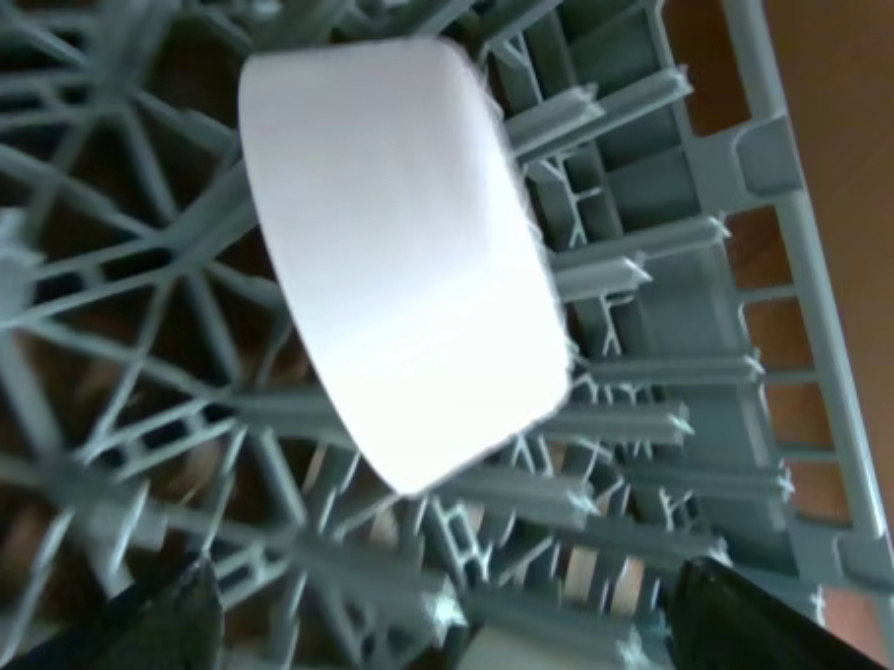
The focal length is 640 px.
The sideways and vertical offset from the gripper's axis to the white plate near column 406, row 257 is 0.8 centimetres to the left and 3.6 centimetres up.
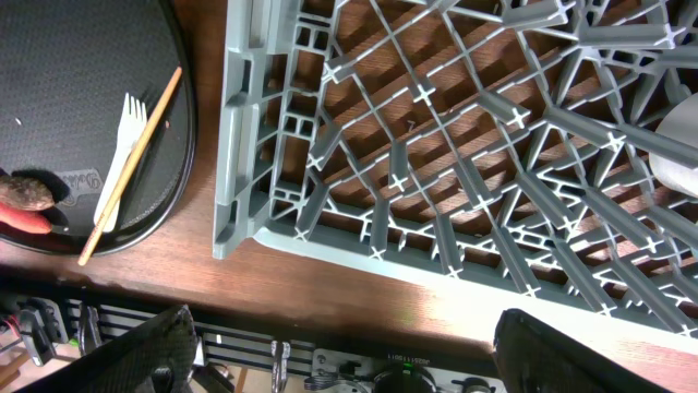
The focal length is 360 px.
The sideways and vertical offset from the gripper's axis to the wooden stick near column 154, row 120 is 17.2 centimetres to the left and 0.2 centimetres up.
